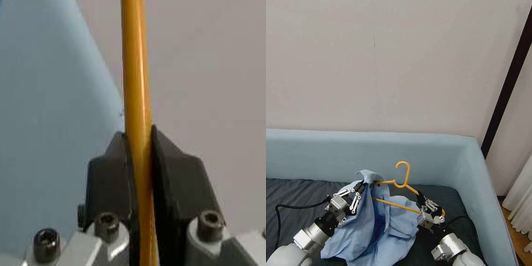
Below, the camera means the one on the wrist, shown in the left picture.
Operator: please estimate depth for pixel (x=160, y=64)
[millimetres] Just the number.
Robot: 691
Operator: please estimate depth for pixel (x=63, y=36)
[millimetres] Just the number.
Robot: 627
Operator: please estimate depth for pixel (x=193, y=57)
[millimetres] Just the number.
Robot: 680
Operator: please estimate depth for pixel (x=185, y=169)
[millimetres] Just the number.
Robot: 109
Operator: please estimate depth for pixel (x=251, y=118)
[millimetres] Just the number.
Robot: 649
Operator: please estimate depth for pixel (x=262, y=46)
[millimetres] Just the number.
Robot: 660
